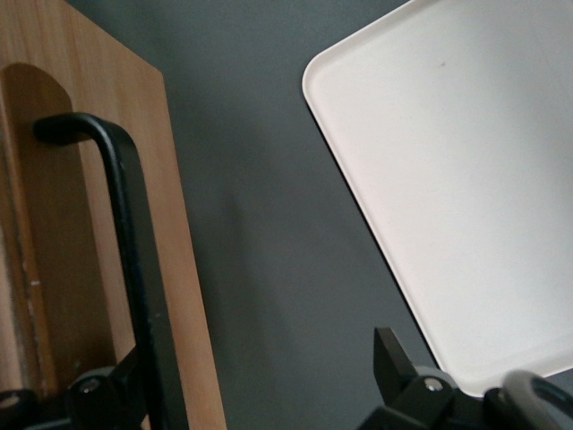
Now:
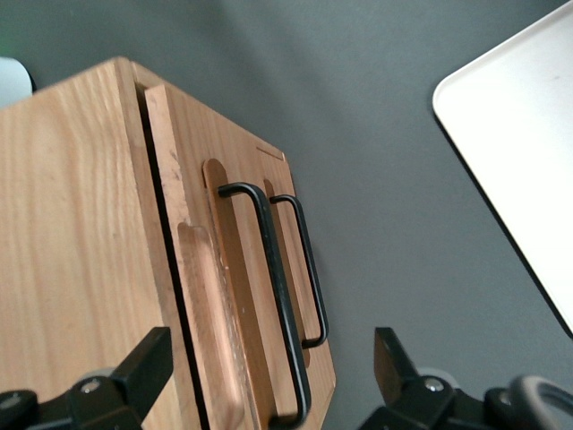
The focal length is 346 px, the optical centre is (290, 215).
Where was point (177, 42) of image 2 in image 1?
out of view
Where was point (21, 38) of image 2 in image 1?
out of view
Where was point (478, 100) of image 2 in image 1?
[356, 85]
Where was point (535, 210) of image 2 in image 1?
[413, 220]
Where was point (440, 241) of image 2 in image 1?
[307, 254]
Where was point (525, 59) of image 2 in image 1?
[410, 39]
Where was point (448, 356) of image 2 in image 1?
[311, 389]
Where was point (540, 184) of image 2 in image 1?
[419, 190]
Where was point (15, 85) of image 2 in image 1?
out of view
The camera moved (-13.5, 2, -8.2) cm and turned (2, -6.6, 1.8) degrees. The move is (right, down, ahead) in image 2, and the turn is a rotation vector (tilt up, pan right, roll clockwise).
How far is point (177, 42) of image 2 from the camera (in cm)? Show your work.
Match in image 1: out of view, so can't triangulate
Depth ~ 57.3 cm
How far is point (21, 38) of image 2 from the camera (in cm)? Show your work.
Match in image 1: out of view, so can't triangulate
Depth ~ 67.4 cm
